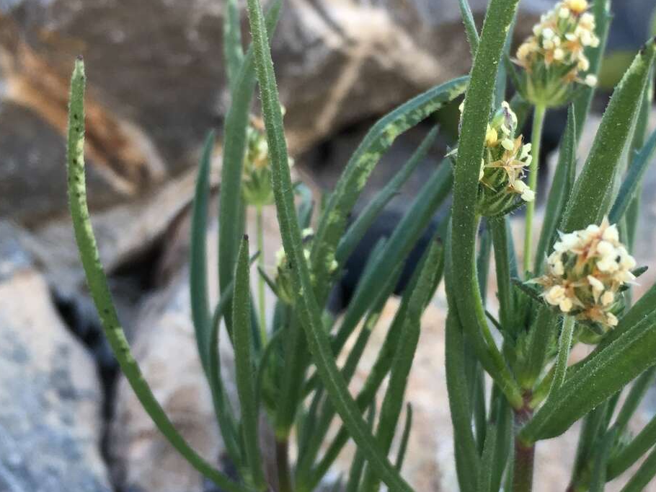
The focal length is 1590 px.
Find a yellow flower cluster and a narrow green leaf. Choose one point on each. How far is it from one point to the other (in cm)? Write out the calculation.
Yellow flower cluster: at (504, 166), depth ≈ 18.3 cm
Narrow green leaf: at (308, 294), depth ≈ 19.6 cm
Gap in the image plane ≈ 2.8 cm
Depth gap = 19.6 - 18.3 = 1.3 cm
Distance = sqrt(gap in the image plane^2 + depth gap^2) = sqrt(2.8^2 + 1.3^2) = 3.1 cm
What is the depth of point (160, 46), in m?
0.323
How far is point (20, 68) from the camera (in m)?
0.322
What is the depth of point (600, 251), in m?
0.168
